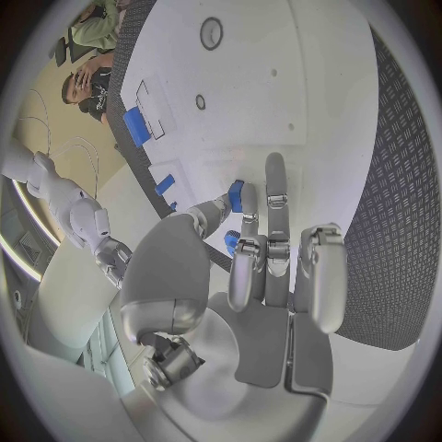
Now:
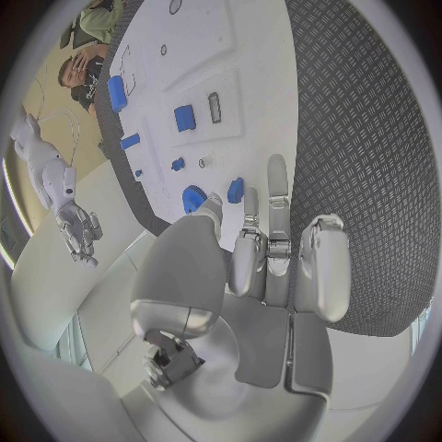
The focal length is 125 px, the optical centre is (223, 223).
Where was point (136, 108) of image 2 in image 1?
[164, 146]
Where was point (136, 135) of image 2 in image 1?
[170, 177]
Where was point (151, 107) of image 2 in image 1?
[186, 154]
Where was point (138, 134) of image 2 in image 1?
[172, 176]
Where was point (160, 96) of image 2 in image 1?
[199, 150]
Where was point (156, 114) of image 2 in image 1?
[193, 164]
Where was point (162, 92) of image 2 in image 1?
[201, 148]
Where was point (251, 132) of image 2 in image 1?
[305, 222]
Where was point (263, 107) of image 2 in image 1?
[322, 209]
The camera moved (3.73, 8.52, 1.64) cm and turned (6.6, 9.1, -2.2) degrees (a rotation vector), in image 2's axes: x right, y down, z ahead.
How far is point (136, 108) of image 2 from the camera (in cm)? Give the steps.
In image 1: (164, 146)
Lens distortion: too large to triangulate
Estimated depth ≈ 16.5 cm
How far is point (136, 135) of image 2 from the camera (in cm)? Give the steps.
In image 1: (170, 177)
Lens distortion: too large to triangulate
Estimated depth ≈ 18.0 cm
